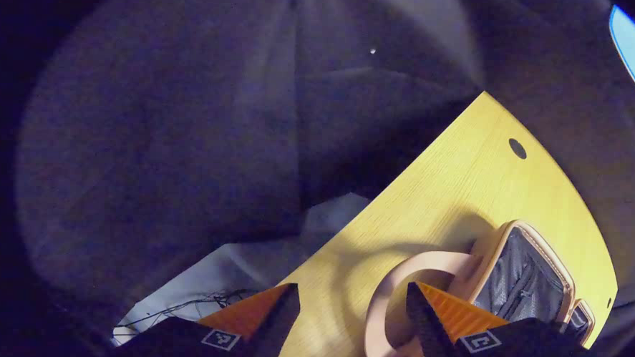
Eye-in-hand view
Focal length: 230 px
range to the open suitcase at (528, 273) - 0.147 metres
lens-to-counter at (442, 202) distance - 0.261 metres
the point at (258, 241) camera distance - 0.823 metres
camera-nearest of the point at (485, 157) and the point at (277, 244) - The point at (485, 157)
